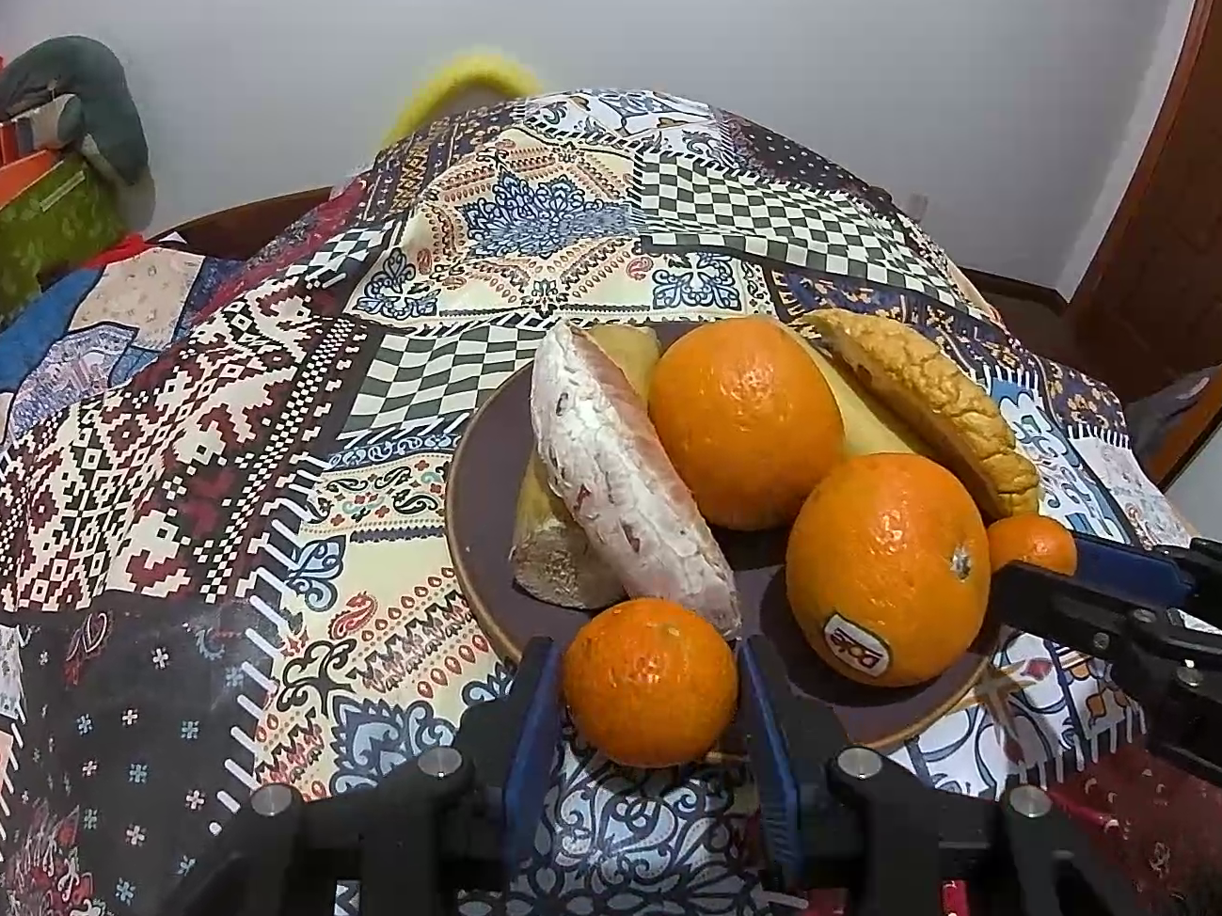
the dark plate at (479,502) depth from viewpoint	17 cm
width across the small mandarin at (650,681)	4 cm
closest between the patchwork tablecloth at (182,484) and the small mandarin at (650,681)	The small mandarin
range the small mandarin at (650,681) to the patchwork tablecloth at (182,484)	18 cm
